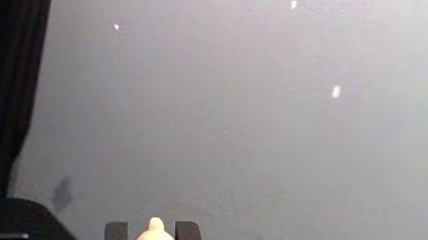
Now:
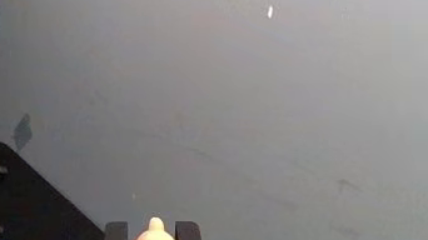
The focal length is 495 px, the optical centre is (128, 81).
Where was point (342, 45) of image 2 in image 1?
[419, 134]
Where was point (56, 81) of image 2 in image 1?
[100, 146]
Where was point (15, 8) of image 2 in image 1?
[60, 67]
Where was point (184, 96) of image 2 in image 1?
[238, 174]
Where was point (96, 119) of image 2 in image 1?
[141, 189]
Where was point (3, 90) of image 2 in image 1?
[43, 150]
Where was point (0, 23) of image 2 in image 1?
[44, 81]
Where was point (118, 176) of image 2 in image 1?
out of view
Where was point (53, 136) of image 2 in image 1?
[94, 203]
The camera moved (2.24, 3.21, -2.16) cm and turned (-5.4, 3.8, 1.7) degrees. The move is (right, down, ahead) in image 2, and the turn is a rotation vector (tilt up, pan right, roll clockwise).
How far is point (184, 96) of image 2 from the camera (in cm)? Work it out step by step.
In image 1: (238, 174)
Lens distortion: small
With the camera's turn undone = (238, 174) rotated by (5.4, -3.8, -1.7) degrees = (205, 123)
Disparity in y = 123 - 96 = 27 px
Pixels from centre = 123 - 81 = 42 px
Depth = (focal length * move down - pixels from centre * move ahead) / disparity = (495 * 3.21 - 42 * (-2.16)) / 27 = (1588.95 - (-90.72)) / 27 = 1679.67 / 27 = 62.2 cm
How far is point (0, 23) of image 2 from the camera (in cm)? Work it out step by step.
In image 1: (44, 81)
Lens distortion: small
With the camera's turn undone = (44, 81) rotated by (5.4, -3.8, -1.7) degrees = (9, 37)
Disparity in y = 37 - 23 = 14 px
Pixels from centre = 37 - 81 = -44 px
Depth = (focal length * move down - pixels from centre * move ahead) / disparity = (495 * 3.21 - (-44) * (-2.16)) / 14 = (1588.95 - 95.04) / 14 = 1493.91 / 14 = 106.7 cm
